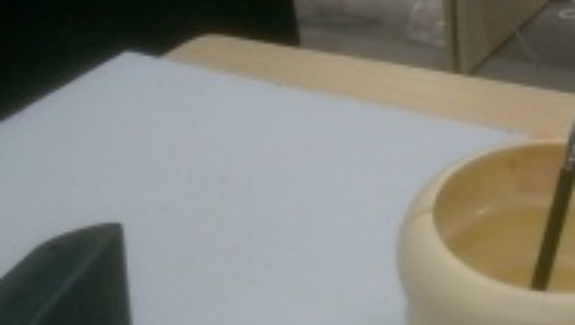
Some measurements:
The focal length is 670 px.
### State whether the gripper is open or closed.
It isn't possible to tell, because two opposing gripper fingers can't be clearly seen.

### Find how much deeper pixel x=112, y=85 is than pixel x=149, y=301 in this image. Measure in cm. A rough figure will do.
approximately 25 cm

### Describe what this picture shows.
A pale sheet or board lies on a light wooden table, with a cream-coloured rounded container holding a thin dark stick at the right and a dark green object at the lower left.

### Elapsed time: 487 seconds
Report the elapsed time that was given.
The elapsed time given is 487 seconds.

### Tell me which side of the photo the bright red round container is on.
The round container is on the right side, but it is cream-coloured, not bright red.

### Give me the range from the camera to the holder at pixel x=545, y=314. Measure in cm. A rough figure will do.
approximately 18 cm

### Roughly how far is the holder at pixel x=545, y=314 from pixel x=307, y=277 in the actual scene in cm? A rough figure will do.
approximately 18 cm

